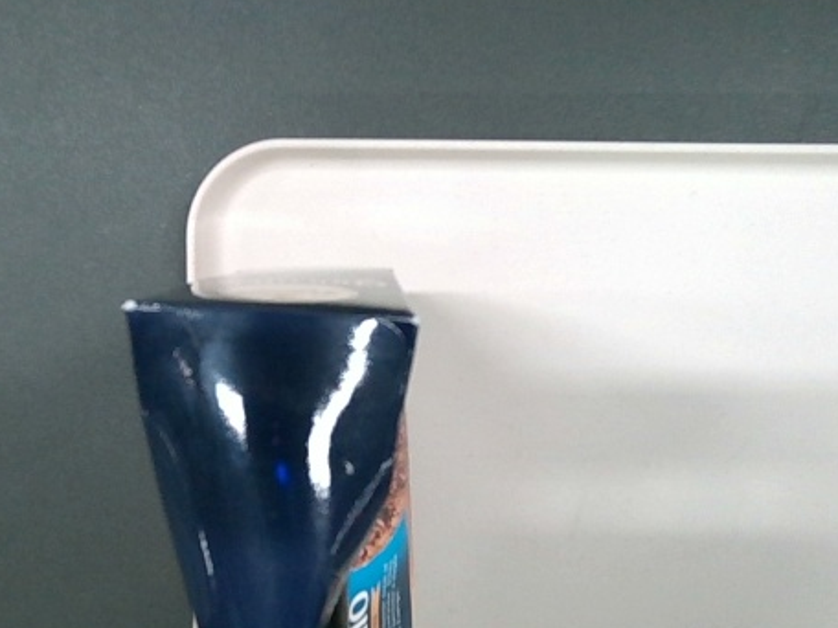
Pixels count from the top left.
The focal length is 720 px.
1. how far is the hand from the cookie box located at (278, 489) at the finger tips
Measure in mm. Format: JSON
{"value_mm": 71}
